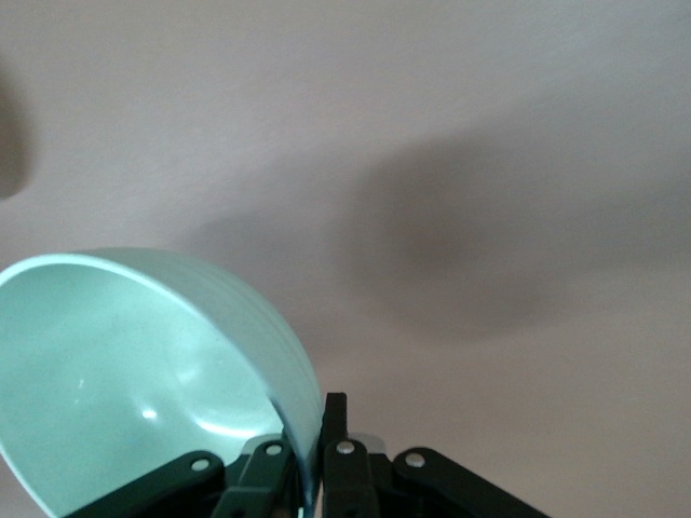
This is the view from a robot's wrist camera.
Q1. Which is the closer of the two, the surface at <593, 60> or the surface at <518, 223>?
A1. the surface at <593, 60>

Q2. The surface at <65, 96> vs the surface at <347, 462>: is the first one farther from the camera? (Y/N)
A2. Y

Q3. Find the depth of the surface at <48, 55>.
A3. 296mm

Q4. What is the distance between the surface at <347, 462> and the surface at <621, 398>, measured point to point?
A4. 258mm

